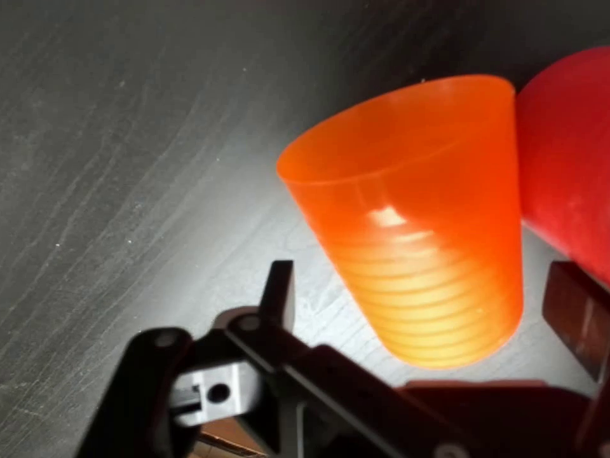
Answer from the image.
**Question:** Tell me the distance from the viewpoint to the orange cup at [415, 247]. Tell me briefly.
**Answer:** Looks like 125 millimeters.

**Question:** Tell me the distance from the viewpoint to the spot at pixel [67, 422]. Tell me briefly.
**Answer:** Looks like 275 millimeters.

**Question:** Tell me the distance from the viewpoint to the spot at pixel [337, 377]. Tell me briefly.
**Answer:** Looks like 89 millimeters.

